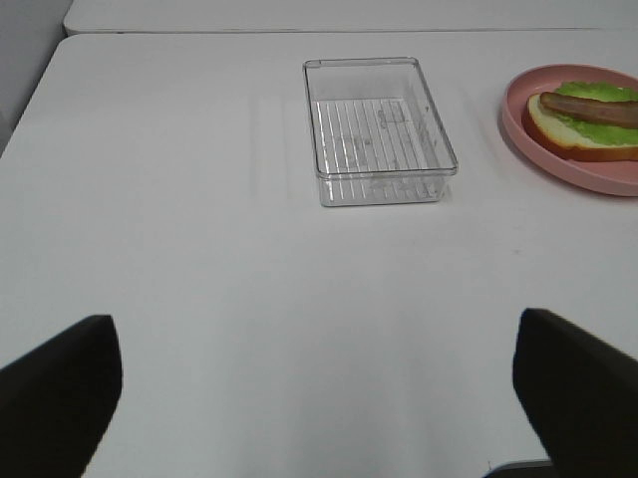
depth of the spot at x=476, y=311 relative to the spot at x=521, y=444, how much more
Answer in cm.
7.0 cm
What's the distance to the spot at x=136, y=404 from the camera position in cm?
35.3 cm
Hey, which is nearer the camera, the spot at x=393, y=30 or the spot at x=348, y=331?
The spot at x=348, y=331
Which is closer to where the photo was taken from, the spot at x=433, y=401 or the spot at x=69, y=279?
The spot at x=433, y=401
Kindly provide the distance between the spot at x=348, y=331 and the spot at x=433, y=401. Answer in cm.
8.1 cm
